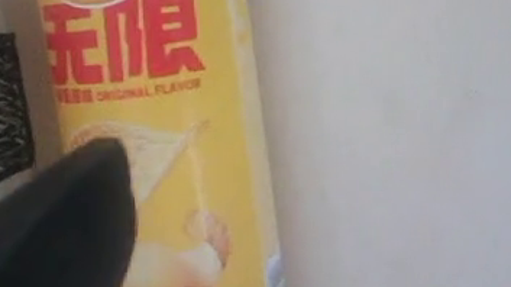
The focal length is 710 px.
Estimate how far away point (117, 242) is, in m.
0.114
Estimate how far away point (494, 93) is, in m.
0.259
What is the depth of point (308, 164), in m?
0.276
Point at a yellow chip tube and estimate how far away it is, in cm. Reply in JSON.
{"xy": [149, 102], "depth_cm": 21.3}
